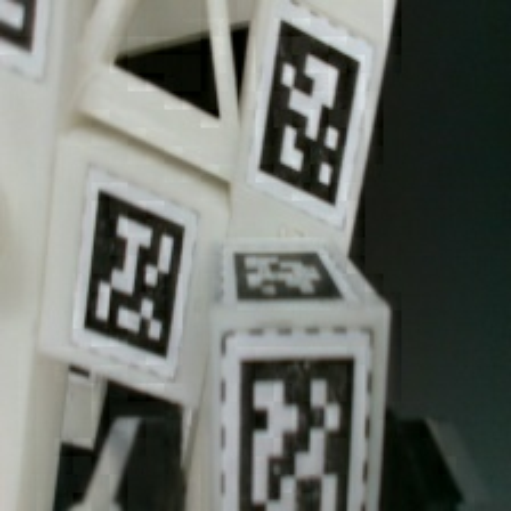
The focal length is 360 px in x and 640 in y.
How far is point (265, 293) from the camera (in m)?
0.07
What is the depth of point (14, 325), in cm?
8.9
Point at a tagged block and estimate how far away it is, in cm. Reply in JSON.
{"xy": [299, 359], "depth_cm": 6.5}
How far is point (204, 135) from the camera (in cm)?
9.7
